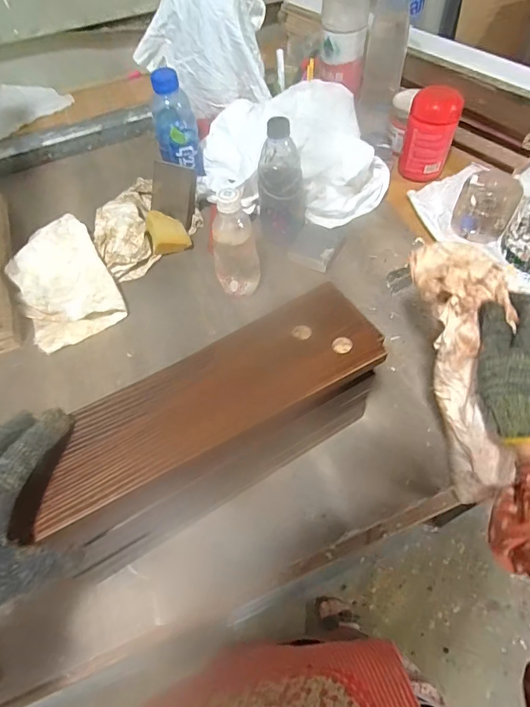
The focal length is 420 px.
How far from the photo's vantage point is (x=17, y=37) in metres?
0.951

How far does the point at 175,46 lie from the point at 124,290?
0.436 m

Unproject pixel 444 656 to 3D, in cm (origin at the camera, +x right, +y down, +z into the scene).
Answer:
(48.9, 82.6, 114.7)

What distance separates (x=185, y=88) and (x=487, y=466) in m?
0.801

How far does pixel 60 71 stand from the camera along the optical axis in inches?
41.99

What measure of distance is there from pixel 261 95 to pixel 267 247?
316mm

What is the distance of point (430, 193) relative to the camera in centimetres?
79.1

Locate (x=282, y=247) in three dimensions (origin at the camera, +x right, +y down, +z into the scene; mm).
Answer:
(30, -180, 713)

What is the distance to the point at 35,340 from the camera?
648 mm

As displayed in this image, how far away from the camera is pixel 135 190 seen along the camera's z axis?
2.611ft

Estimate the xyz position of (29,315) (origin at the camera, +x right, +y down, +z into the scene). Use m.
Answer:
(-0.373, -0.060, 0.666)

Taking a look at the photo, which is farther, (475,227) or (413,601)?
(413,601)

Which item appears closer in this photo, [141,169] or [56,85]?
[141,169]

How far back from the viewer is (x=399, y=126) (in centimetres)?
84.7

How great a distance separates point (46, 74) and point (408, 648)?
5.866ft

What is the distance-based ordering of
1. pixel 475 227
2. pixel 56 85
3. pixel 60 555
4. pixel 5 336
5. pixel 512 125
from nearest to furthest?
pixel 60 555, pixel 5 336, pixel 475 227, pixel 512 125, pixel 56 85

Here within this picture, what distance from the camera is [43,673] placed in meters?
0.427

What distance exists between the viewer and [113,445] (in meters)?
0.331

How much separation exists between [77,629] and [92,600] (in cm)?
2.9

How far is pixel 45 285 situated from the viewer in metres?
0.661

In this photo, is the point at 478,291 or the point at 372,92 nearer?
the point at 478,291

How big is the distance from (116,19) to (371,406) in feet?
3.632

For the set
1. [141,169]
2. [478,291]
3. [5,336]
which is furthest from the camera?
[141,169]
